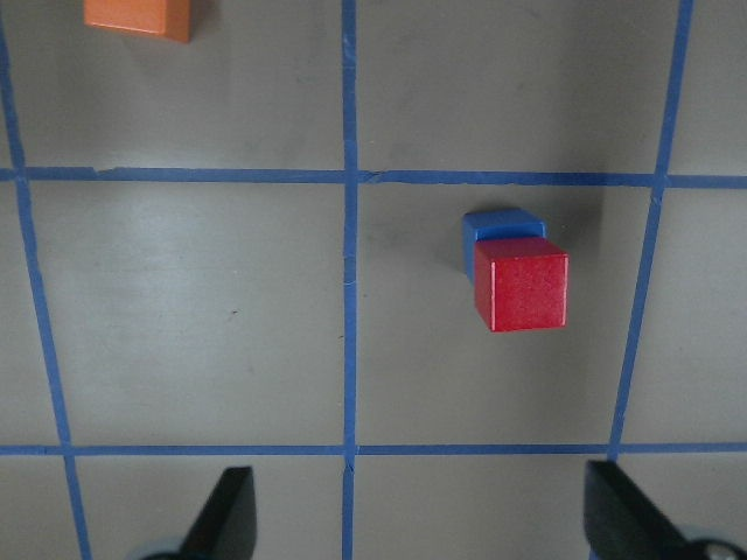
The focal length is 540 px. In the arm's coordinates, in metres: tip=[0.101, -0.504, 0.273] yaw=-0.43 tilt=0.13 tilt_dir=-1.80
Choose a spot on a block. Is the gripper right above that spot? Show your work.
Block: at (519, 273)
Spot straight below the gripper: (381, 270)
Gap right in the picture ~ 0.084 m
Gap up in the picture ~ 0.016 m
Picture right, in the arm's axes = (cos(yaw), sin(yaw)) = (cos(-0.43), sin(-0.43)) = (0.909, -0.417)
Picture up, in the arm's axes = (-sin(yaw), cos(yaw)) = (0.417, 0.909)
Move = gap right * picture right + gap up * picture up = 0.084 * (0.909, -0.417) + 0.016 * (0.417, 0.909) = (0.083, -0.020) m
Target = tip + move = (0.101, -0.504) + (0.083, -0.020) = (0.184, -0.524) m
Length of the move = sqrt(0.083**2 + (-0.020)**2) = 0.085 m
Lined up (within 0.02 m)? 0.085 >= 0.02, so no
